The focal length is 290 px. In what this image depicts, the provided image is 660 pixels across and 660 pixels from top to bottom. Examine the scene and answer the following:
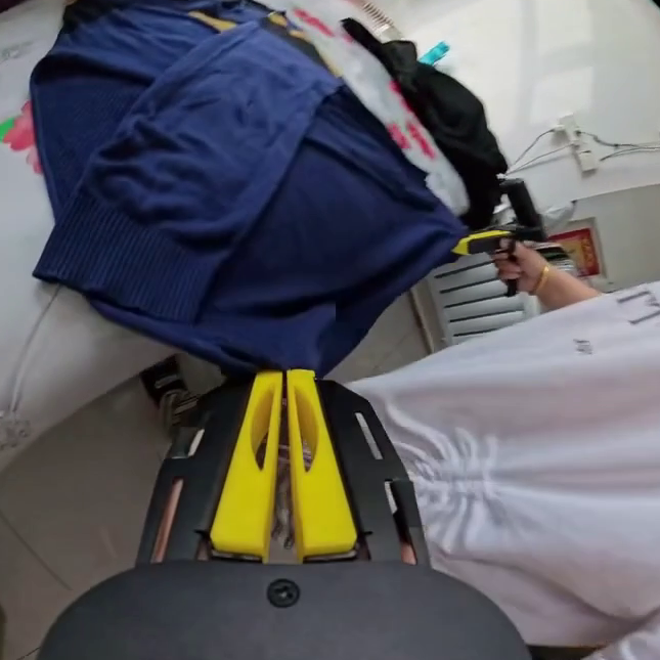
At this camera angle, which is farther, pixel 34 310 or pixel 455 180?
pixel 455 180

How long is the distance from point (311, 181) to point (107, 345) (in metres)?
0.311

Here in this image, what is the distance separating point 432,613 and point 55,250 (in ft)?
0.891

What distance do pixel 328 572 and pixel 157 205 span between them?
268 mm

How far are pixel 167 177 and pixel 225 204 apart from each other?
62 mm

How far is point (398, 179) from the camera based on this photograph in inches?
20.78

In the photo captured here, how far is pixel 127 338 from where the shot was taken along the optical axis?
0.194m

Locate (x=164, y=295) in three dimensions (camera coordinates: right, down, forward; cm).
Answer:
(-13.3, -3.2, 21.0)

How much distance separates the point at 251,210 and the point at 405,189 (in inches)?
14.58

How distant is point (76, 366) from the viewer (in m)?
0.164

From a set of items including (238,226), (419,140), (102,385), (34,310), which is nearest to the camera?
(34,310)

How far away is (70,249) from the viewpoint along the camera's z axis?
0.154m

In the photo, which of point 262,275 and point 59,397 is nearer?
point 59,397

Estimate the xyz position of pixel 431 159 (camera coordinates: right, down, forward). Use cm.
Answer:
(34.2, -56.2, 84.9)

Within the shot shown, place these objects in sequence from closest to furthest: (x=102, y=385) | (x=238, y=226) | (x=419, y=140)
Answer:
(x=102, y=385) → (x=238, y=226) → (x=419, y=140)

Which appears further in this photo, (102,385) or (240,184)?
(240,184)

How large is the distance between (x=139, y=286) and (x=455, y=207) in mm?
1034

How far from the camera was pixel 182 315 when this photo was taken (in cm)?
22.2

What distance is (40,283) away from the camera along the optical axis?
0.142m

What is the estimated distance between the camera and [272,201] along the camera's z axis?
1.002 ft

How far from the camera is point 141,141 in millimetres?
203

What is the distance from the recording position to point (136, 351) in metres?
0.205

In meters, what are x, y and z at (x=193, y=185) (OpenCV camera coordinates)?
(-0.122, -0.140, 0.236)
